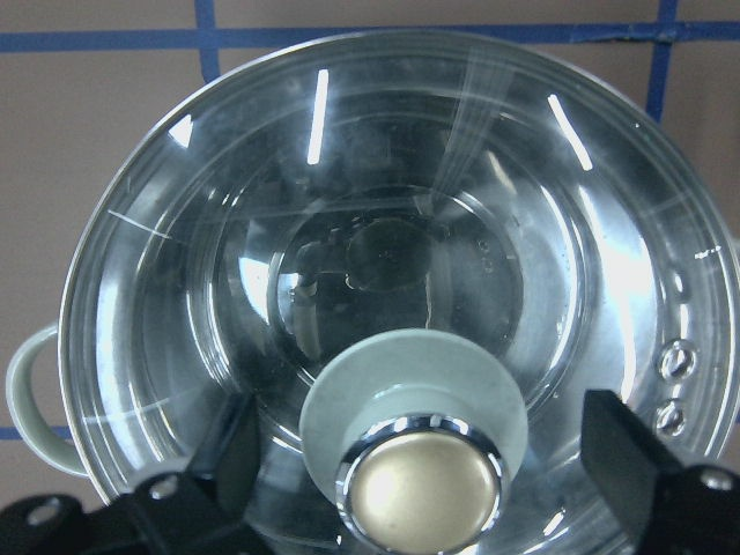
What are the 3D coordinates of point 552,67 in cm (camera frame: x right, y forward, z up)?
(5.4, 16.8, 6.5)

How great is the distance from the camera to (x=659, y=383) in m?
0.197

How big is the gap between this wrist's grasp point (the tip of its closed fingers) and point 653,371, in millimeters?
98

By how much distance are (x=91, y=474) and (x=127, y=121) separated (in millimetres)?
188

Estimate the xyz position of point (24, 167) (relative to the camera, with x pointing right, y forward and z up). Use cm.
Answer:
(-19.7, 30.0, 6.0)

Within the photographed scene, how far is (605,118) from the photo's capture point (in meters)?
0.171

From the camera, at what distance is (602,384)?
219mm

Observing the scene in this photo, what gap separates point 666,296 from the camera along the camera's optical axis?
190mm

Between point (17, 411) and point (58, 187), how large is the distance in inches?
5.70

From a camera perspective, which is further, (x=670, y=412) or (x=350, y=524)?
(x=670, y=412)

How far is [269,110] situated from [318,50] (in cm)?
2.6

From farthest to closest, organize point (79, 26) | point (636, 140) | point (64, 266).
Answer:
point (64, 266), point (79, 26), point (636, 140)

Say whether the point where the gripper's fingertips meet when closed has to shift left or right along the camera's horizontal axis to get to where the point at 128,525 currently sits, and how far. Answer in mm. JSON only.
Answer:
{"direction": "left", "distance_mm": 55}

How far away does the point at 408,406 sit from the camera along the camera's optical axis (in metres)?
0.138

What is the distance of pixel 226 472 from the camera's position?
114mm

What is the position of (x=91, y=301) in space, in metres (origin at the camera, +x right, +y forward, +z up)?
(-0.096, 0.181, -0.009)

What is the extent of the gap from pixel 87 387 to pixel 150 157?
0.082m

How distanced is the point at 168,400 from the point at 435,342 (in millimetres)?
114

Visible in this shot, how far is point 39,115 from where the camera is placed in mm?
291

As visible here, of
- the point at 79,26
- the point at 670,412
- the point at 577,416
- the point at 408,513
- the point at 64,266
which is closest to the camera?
the point at 408,513

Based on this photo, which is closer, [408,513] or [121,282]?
[408,513]

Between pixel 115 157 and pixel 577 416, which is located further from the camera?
pixel 115 157

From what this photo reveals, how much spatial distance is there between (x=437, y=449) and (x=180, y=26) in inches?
9.98

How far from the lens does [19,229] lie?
311mm

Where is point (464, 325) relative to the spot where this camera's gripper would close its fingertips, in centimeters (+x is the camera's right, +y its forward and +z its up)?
(3.1, 11.1, 1.4)

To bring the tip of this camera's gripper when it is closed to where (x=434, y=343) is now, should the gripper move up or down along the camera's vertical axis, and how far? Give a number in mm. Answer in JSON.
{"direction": "up", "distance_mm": 20}

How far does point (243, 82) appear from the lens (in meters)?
0.172
